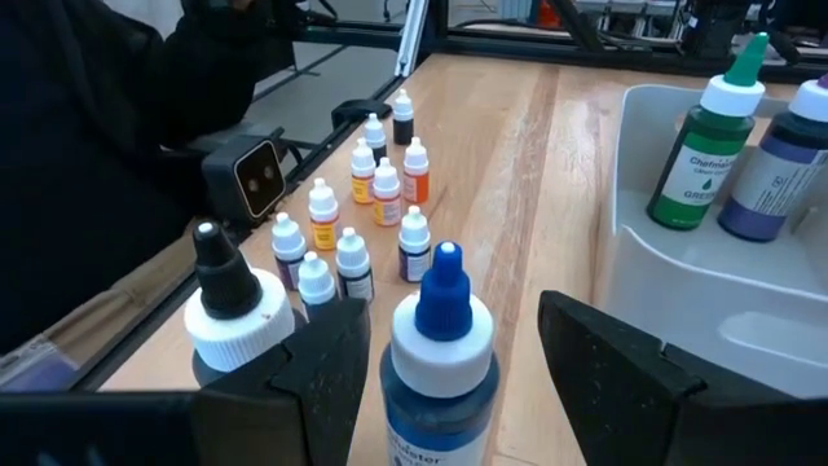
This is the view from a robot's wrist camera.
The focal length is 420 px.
Q: Tell me the along-axis distance from the gripper's tips to the green bottle near (707,143).
A: 6.0 in
Q: How far left/right, up/down and in/out from the fingertips is the black bottle near (232,311)?
A: 2.3 in to the left; 0.0 in down; 0.0 in back
Q: Can you tell me the distance from the gripper's fingers to the blue bottle near (437,356)?
A: 0.6 in
Q: Is the green bottle near (707,143) rightward of where the gripper currently is?
A: Yes
